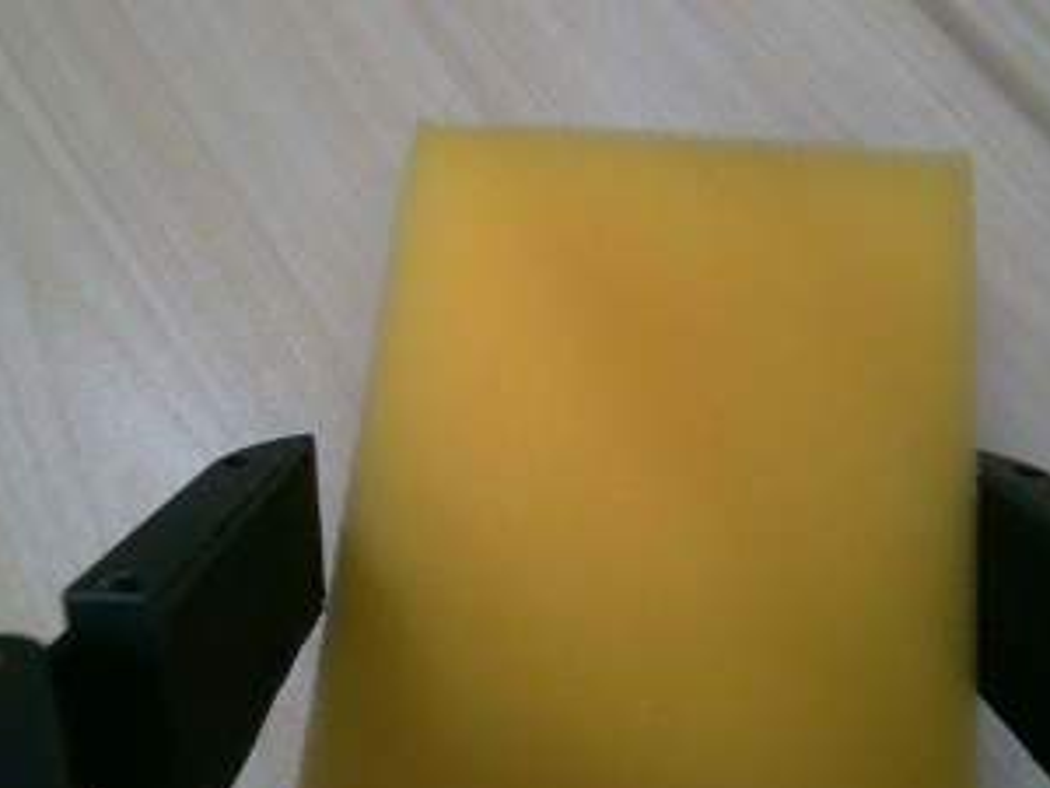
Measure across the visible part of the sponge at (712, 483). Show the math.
Real size: about 6.8 cm
Edge pixels: (351, 483), (971, 483)
Apparent size = 971 - 351 = 620 px
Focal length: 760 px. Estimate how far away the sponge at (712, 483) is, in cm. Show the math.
Depth = focal length * real size / apparent size = 760 * 6.8 / 620 = 8.3 cm
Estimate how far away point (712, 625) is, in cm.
7.9
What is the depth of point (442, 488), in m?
0.08
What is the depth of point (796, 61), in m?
0.13
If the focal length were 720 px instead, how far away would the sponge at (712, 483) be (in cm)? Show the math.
Depth = focal length * real size / apparent size = 720 * 6.8 / 620 = 7.9 cm
